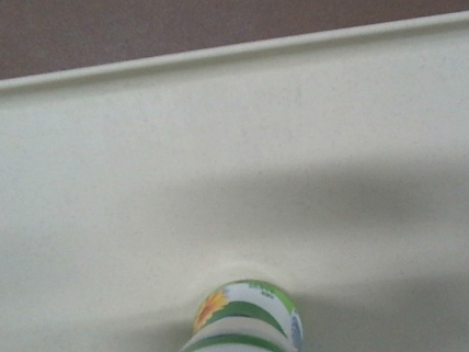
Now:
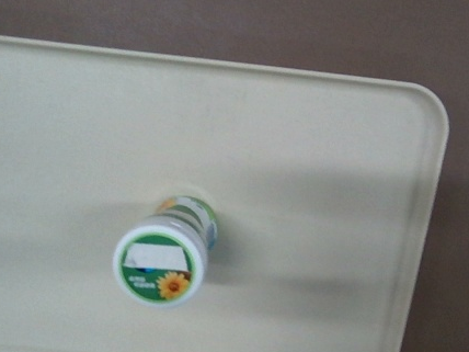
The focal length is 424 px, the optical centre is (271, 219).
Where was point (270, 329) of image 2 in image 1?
out of view
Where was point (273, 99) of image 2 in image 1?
[348, 87]
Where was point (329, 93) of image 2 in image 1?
[439, 54]
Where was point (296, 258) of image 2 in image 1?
[440, 337]
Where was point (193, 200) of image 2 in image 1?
[253, 285]
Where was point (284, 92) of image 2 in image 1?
[363, 72]
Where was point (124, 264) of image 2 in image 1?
out of view
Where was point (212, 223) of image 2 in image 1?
[293, 316]
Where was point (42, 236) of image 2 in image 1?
out of view
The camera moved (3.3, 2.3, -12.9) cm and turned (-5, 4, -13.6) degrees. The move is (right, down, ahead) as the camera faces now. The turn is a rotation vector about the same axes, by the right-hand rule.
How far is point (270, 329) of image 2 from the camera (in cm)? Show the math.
Match in image 1: out of view, so can't triangulate
Depth by eye ≈ 35.7 cm
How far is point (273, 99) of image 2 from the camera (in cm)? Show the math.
Match in image 1: (348, 87)
Lens distortion: small
Corrected for the turn = (348, 87) rotated by (5, -4, 13.6) degrees = (353, 67)
Shift in x = 353 - 273 = 80 px
Pixels from centre = 353 - 271 = 82 px
Depth = (focal length · move right - pixels from centre · move ahead) / shift = (424 · 3.3 - 82 · (-12.9)) / 80 = (1399.2 - (-1057.8)) / 80 = 2457 / 80 = 30.7 cm
